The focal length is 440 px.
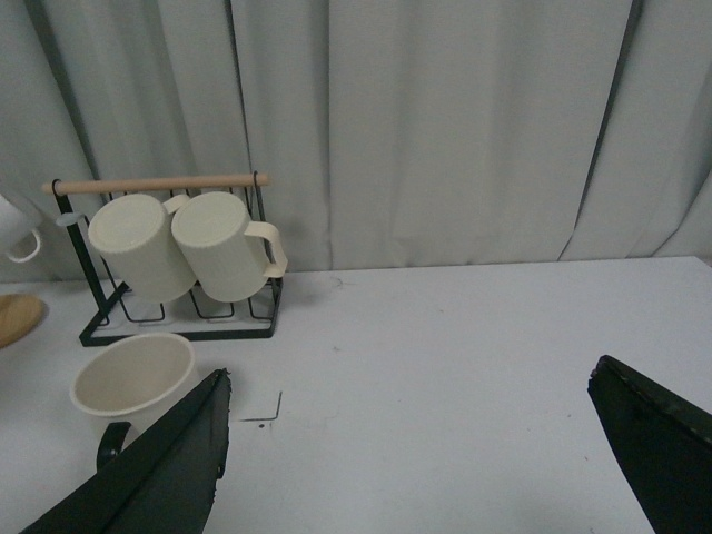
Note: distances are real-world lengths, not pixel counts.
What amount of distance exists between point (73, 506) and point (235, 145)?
0.510 metres

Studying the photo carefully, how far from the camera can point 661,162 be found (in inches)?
21.93

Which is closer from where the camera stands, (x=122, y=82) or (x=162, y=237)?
(x=162, y=237)

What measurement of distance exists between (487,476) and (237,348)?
298 millimetres

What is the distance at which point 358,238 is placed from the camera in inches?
24.44

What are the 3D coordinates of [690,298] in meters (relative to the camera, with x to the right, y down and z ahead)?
(0.437, 0.034, 0.574)

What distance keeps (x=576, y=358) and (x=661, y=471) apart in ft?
1.475

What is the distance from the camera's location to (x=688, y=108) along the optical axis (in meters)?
0.516

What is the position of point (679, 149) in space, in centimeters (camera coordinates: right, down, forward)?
(40.5, -15.4, 55.0)

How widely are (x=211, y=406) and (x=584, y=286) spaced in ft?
2.038

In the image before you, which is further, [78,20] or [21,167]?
[21,167]

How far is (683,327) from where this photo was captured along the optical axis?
525 mm

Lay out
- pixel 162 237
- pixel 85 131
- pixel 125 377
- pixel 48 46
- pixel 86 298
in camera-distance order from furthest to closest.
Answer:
pixel 86 298 → pixel 85 131 → pixel 48 46 → pixel 162 237 → pixel 125 377

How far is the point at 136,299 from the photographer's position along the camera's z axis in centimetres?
57.3

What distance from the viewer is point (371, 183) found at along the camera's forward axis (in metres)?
0.567

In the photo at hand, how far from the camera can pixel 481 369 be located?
472 mm

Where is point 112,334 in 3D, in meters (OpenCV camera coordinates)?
(-0.294, 0.075, 0.532)

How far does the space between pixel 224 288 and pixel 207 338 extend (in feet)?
0.289

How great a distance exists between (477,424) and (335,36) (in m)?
0.415

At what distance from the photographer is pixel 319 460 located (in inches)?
15.04

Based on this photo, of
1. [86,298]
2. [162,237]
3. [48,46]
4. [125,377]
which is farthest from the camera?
[86,298]

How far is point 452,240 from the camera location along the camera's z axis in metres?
0.631

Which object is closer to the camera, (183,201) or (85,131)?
(183,201)
